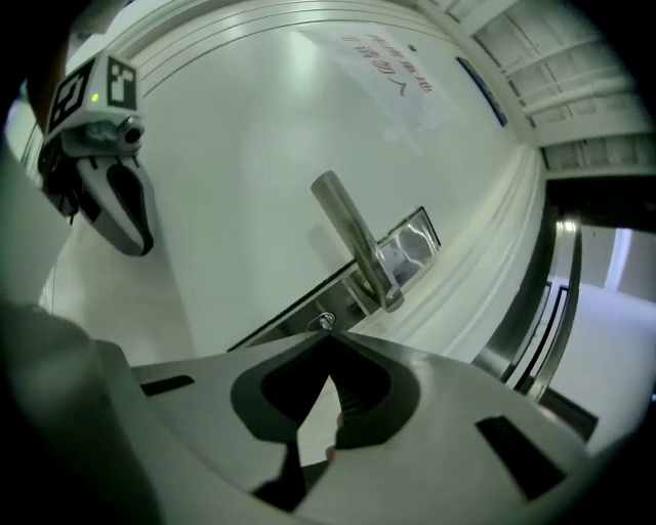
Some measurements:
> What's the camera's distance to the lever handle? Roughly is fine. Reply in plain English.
It's about 11 centimetres away.
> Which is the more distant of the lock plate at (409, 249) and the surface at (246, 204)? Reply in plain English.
It would be the lock plate at (409, 249).
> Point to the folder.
This photo doesn't show any folder.
